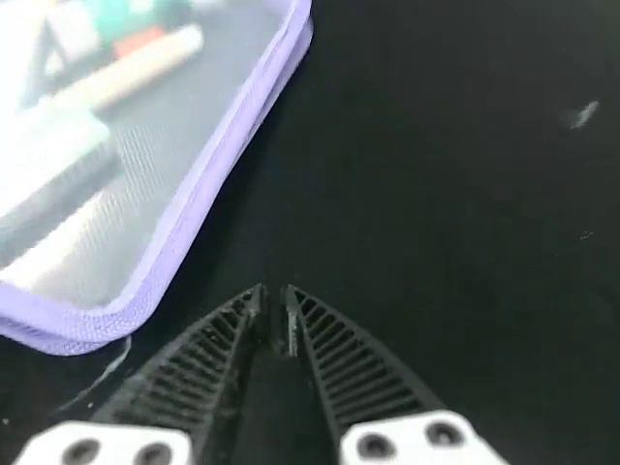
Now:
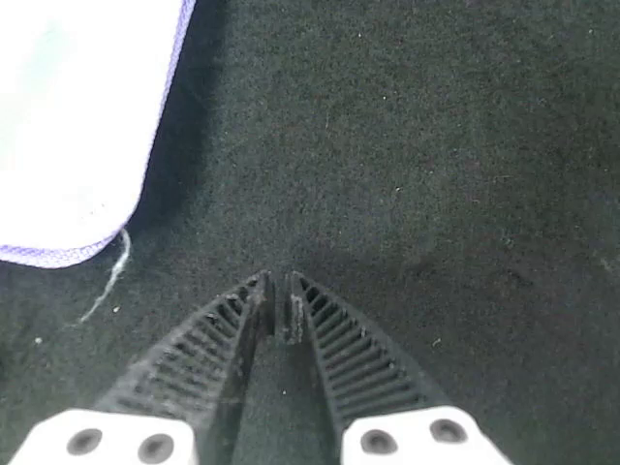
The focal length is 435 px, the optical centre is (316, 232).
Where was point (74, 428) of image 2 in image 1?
on the gripper
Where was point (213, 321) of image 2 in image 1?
on the gripper
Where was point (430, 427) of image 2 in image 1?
on the gripper
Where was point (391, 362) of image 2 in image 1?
on the gripper
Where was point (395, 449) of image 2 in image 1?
on the gripper
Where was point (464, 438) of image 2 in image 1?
on the gripper
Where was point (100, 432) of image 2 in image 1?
on the gripper
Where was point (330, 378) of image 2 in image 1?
on the gripper
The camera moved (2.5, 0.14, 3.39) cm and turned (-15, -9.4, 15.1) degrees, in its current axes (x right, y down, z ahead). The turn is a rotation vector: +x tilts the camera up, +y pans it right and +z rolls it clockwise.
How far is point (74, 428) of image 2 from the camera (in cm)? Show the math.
Same point in image 1: it moves with the camera, so can't triangulate
Depth by eye ≈ 7.6 cm
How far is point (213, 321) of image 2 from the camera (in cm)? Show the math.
Same point in image 1: it moves with the camera, so can't triangulate
Depth by eye ≈ 11.1 cm
